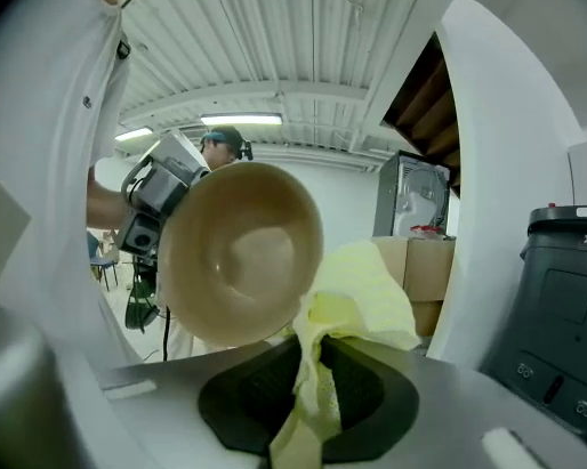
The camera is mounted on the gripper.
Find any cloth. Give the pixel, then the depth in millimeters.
(339, 302), 93 mm

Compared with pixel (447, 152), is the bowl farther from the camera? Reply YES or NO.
NO

